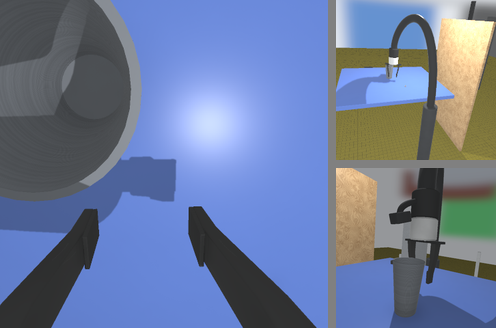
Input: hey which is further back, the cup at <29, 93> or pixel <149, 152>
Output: Pixel <149, 152>
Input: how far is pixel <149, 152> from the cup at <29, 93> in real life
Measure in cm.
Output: 9.1 cm
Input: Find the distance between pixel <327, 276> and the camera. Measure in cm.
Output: 23.6 cm
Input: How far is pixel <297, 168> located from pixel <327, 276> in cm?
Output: 10.5 cm
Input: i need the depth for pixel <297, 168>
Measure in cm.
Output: 20.6 cm
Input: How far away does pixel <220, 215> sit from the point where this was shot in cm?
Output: 21.3 cm
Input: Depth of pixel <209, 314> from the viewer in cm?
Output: 24.0 cm
